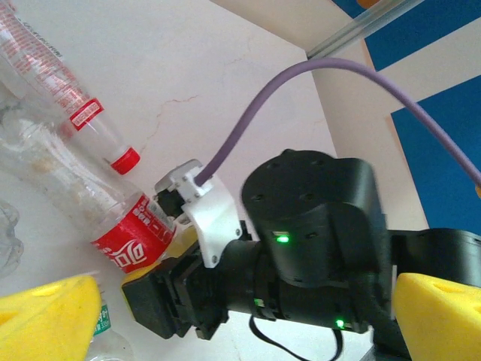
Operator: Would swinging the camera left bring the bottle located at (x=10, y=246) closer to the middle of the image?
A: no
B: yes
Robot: B
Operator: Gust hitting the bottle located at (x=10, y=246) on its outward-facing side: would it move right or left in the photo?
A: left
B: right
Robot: B
